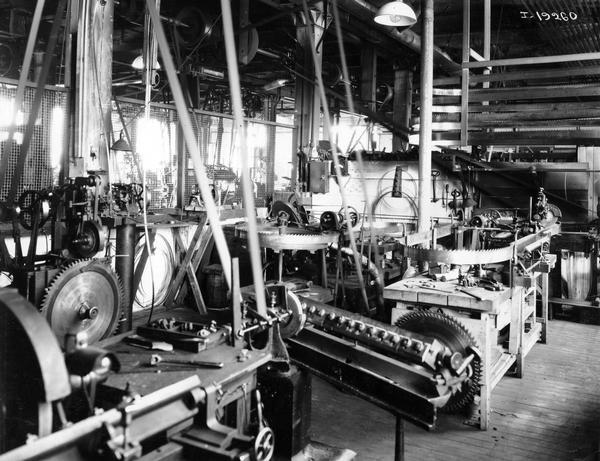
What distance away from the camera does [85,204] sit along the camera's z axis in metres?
3.92

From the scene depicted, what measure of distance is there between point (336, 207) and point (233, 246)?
7.96 ft

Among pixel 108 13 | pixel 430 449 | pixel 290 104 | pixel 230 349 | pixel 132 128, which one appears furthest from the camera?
pixel 290 104

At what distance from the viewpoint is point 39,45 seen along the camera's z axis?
32.0ft

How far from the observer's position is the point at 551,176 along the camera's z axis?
7.74m

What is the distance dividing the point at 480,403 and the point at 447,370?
153 cm

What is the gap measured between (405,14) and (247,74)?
24.8 feet

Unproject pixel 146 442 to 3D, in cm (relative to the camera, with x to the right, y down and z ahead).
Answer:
(-47, 65, 177)

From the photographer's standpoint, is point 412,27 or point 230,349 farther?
point 412,27

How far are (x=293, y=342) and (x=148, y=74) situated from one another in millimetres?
2302

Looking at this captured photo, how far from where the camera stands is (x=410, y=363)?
2.59m

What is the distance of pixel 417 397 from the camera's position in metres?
2.23

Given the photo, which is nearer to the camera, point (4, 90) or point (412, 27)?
point (4, 90)

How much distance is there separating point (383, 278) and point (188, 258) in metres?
1.91

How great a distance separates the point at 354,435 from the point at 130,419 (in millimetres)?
2347

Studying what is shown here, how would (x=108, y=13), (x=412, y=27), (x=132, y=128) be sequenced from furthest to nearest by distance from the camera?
(x=412, y=27)
(x=132, y=128)
(x=108, y=13)

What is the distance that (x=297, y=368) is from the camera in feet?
9.52

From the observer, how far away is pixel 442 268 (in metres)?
4.41

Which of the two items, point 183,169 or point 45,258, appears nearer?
point 45,258

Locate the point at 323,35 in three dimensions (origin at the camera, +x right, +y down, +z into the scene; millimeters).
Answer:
(297, -2461, 7332)

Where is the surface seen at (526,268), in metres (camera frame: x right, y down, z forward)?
(1.86, 0.31, 4.78)

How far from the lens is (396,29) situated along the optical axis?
23.9ft

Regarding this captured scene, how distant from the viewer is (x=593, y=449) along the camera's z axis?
3344 mm
